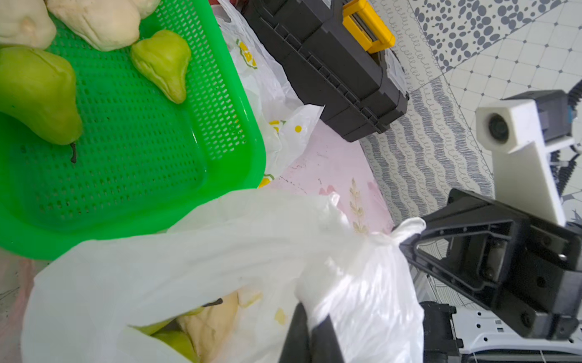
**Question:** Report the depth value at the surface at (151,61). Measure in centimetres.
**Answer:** 35.9 centimetres

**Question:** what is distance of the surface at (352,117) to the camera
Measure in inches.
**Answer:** 25.7 inches

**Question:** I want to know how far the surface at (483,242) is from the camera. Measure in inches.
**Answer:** 7.6 inches

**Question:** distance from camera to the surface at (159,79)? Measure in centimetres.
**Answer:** 37.8 centimetres

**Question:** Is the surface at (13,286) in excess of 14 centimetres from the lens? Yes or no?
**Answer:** yes

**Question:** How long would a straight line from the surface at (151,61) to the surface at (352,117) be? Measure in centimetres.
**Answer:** 43.6 centimetres

